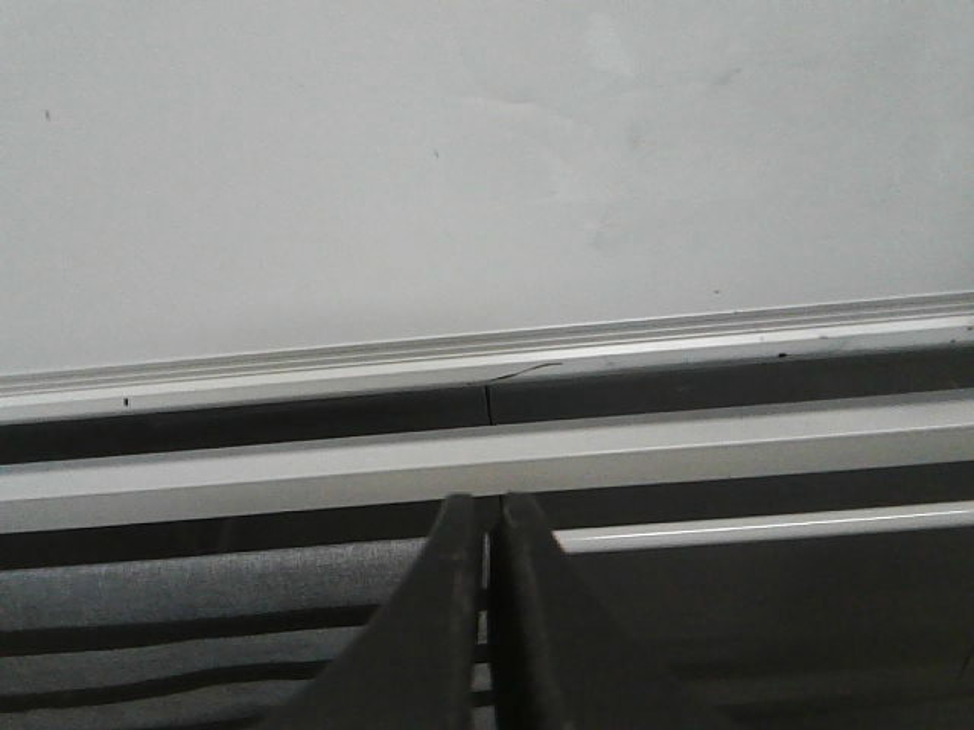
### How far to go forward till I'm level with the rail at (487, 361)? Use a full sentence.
The fingertips would draw level with the rail at (487, 361) after a forward move of 123 millimetres.

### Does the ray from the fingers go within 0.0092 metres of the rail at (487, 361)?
nope

